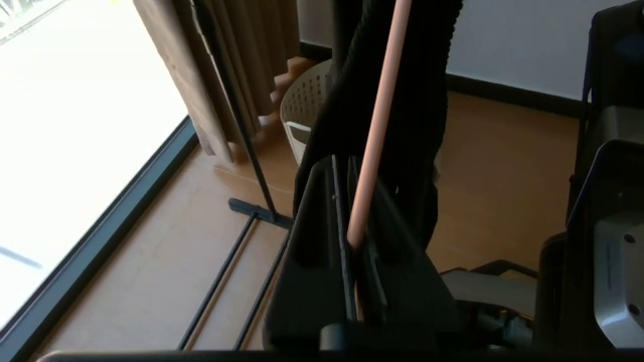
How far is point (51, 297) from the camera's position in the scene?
3.569ft

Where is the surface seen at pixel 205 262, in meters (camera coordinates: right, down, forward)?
(-0.405, 0.291, 1.159)

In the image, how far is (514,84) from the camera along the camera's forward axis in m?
1.405

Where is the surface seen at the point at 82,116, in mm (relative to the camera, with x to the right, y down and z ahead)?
(-890, -245, 1210)

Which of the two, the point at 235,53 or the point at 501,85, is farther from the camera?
the point at 501,85

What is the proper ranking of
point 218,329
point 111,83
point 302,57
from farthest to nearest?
1. point 302,57
2. point 111,83
3. point 218,329

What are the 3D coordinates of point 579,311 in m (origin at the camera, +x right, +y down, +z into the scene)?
(0.218, 0.109, 0.271)

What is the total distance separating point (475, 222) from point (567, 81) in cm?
71.8

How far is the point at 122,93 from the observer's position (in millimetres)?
1322

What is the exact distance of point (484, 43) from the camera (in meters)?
1.325

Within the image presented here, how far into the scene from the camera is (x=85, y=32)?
1143 mm

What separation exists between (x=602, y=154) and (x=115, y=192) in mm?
1538

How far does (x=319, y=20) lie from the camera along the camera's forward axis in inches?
61.42

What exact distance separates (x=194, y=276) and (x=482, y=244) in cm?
100.4

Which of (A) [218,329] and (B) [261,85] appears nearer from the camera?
(A) [218,329]

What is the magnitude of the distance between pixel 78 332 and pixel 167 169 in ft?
2.138

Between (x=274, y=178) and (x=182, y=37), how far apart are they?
2.026 ft

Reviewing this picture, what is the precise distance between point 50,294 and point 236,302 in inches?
25.30

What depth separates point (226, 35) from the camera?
1053 millimetres

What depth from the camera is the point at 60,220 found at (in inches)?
47.61

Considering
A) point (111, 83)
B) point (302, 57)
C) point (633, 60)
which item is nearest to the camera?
point (633, 60)

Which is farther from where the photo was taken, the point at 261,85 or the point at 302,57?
the point at 302,57

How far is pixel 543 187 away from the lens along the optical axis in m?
1.226
